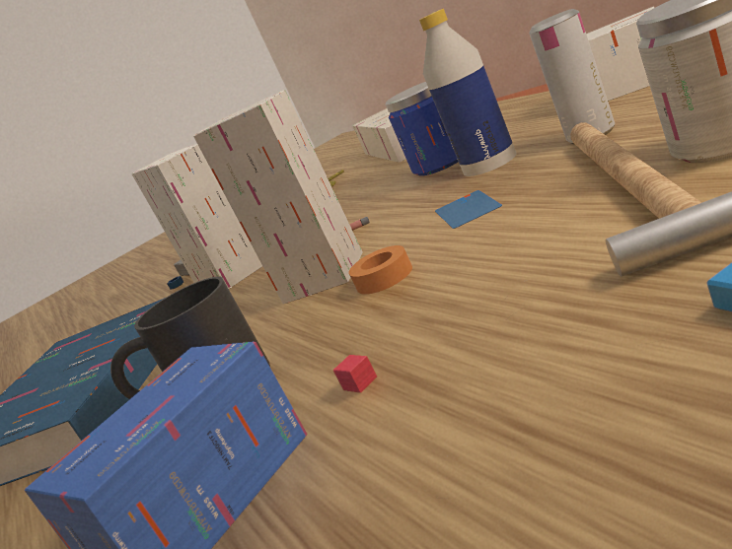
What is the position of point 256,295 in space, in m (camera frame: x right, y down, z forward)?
(-0.123, 0.023, 0.755)

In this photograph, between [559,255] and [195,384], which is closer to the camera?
[195,384]

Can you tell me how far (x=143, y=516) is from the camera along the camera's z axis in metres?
0.339

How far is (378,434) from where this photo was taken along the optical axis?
0.399m

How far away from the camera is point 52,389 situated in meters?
0.638

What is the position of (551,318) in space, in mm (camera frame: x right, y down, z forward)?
(119, 28, 432)

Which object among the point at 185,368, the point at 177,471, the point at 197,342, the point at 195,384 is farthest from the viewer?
the point at 197,342

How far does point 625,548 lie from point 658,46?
1.327 feet

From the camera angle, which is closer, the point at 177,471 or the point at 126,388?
the point at 177,471

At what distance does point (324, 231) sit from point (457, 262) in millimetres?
136

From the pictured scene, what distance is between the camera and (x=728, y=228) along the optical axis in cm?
41.6

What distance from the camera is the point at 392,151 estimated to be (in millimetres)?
1065

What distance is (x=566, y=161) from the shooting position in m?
0.707

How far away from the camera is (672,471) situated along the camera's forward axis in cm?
28.1

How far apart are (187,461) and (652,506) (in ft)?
0.753

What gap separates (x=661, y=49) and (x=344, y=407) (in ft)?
1.192

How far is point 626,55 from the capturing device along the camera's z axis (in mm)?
820
